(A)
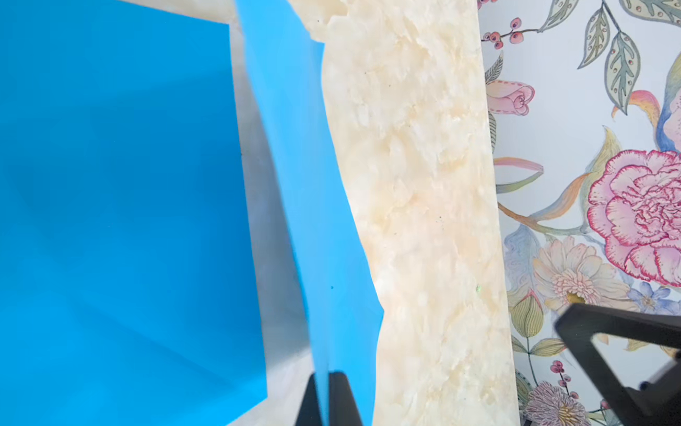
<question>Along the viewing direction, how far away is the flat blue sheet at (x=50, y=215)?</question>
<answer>12.7cm</answer>
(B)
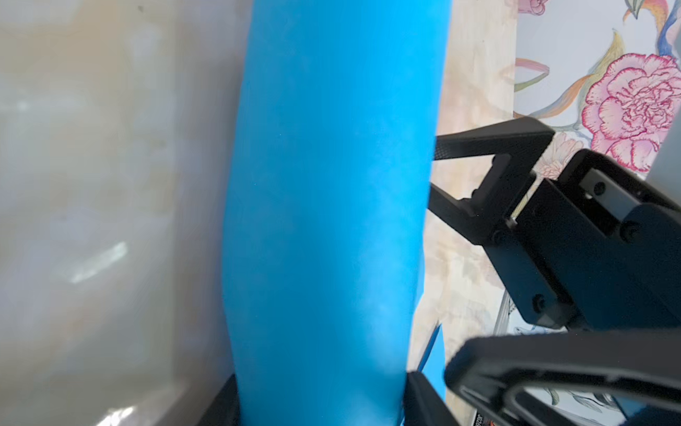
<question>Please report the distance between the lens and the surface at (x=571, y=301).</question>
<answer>14.5cm</answer>
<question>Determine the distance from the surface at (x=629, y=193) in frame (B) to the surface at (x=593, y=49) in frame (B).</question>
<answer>49.3cm</answer>
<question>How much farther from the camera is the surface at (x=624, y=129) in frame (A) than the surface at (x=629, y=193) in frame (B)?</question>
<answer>30.7cm</answer>
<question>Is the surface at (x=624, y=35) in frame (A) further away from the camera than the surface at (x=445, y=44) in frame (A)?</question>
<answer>Yes</answer>
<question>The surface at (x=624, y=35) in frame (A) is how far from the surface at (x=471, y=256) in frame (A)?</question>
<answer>31.6cm</answer>
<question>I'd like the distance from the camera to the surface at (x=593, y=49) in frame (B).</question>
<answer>50.4cm</answer>
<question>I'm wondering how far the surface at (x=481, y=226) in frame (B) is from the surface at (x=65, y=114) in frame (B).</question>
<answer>17.5cm</answer>
